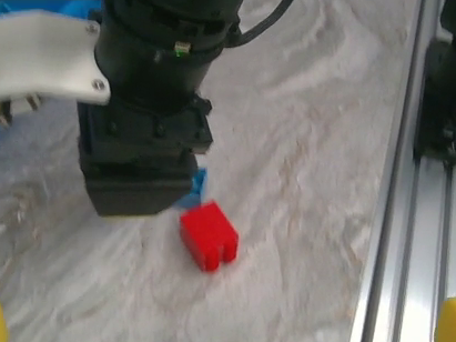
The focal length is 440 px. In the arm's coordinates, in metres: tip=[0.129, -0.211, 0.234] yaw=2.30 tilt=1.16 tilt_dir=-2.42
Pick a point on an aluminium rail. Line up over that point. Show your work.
Aluminium rail: pixel (429, 260)
Spot straight below the gripper: below the picture
Offset right in the picture ≈ 0.176 m
Offset up in the picture ≈ 0.136 m
Picture right, in the arm's axes = (cos(yaw), sin(yaw)) = (cos(2.30), sin(2.30)) = (-0.666, 0.746)
Picture up, in the arm's axes = (-sin(yaw), cos(yaw)) = (-0.746, -0.666)
Move = offset right × picture right + offset up × picture up = 0.176 × (-0.666, 0.746) + 0.136 × (-0.746, -0.666) = (-0.219, 0.041) m
Target = tip + move = (0.129, -0.211) + (-0.219, 0.041) = (-0.090, -0.170) m
Length of the move = √((-0.219)² + 0.041²) = 0.223 m
Lined up to begin with (within 0.02 m)? 0.223 ≥ 0.02, so no
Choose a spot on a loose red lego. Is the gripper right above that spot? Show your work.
Loose red lego: pixel (208, 235)
Spot straight below the gripper: below the picture
Offset right in the picture ≈ -0.005 m
Offset up in the picture ≈ 0.137 m
Picture right, in the arm's axes = (cos(yaw), sin(yaw)) = (cos(2.30), sin(2.30)) = (-0.666, 0.746)
Picture up, in the arm's axes = (-sin(yaw), cos(yaw)) = (-0.746, -0.666)
Move = offset right × picture right + offset up × picture up = -0.005 × (-0.666, 0.746) + 0.137 × (-0.746, -0.666) = (-0.099, -0.095) m
Target = tip + move = (0.129, -0.211) + (-0.099, -0.095) = (0.030, -0.306) m
Length of the move = √((-0.099)² + (-0.095)²) = 0.137 m
Lined up (within 0.02 m)? 0.137 ≥ 0.02, so no
